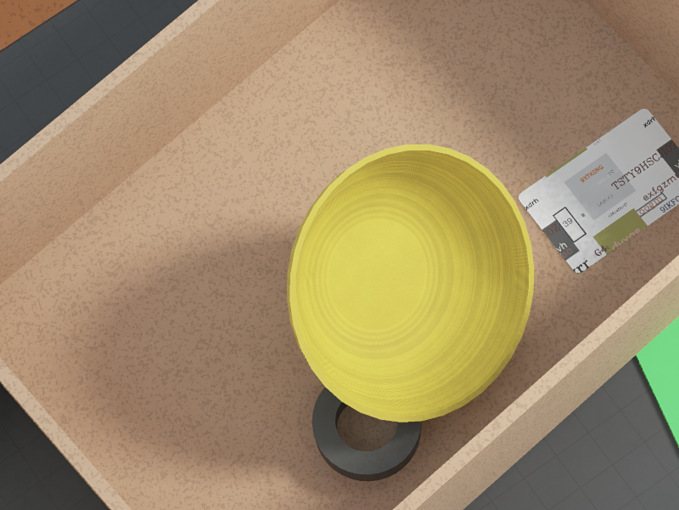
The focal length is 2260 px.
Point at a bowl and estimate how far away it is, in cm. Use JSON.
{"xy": [411, 282], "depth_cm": 116.9}
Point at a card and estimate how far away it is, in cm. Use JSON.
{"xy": [607, 191], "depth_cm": 120.0}
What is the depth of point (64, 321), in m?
1.194
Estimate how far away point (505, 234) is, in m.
1.158
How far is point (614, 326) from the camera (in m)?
1.060
